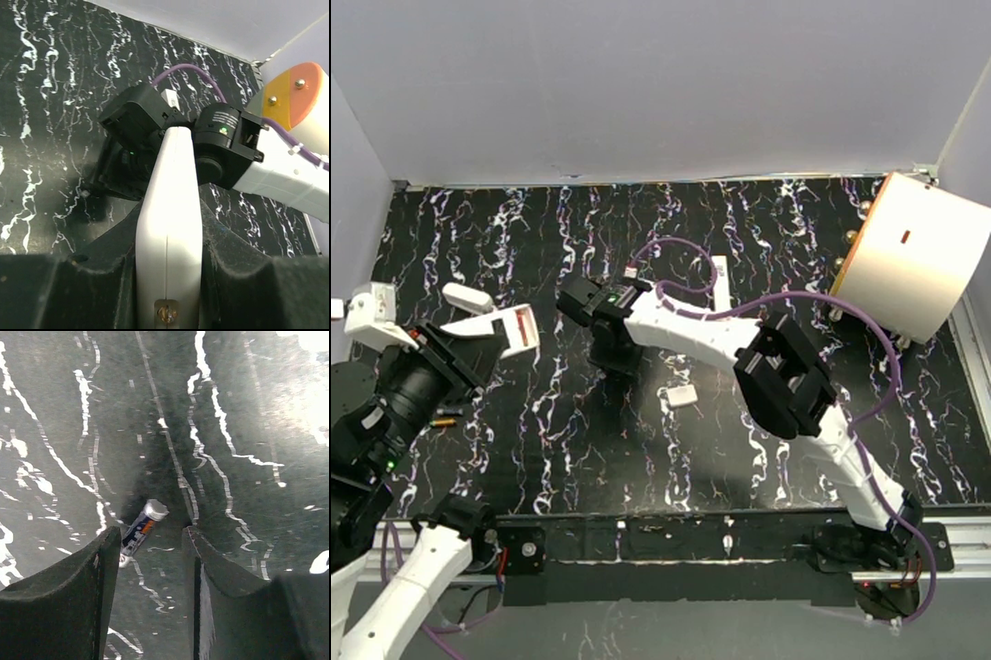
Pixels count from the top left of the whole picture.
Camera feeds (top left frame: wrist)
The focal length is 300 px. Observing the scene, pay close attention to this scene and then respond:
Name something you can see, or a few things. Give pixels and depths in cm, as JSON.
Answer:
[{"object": "white remote control", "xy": [173, 171], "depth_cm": 11.0}]

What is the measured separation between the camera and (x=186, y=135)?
0.538ft

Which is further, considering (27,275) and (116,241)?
(116,241)

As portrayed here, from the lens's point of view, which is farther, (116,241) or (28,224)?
(28,224)

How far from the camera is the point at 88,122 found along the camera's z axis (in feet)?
1.82

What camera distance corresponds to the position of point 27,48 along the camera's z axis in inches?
21.44

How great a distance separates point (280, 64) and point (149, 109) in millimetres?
874

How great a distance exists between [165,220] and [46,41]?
1.975 feet

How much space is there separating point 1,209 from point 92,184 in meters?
0.13

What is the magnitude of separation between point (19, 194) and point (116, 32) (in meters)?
0.45

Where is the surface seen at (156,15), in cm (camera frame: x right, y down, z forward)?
(-2.0, -39.3, 78.3)

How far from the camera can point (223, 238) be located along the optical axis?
9.1 centimetres

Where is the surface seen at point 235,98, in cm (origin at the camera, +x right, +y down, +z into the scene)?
(21.2, -19.7, 87.5)

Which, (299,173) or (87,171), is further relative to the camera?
(87,171)

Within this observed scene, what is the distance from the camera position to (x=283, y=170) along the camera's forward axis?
11.32 inches

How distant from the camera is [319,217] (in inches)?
12.48

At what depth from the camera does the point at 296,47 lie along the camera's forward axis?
0.97 metres

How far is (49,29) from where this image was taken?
0.59 metres
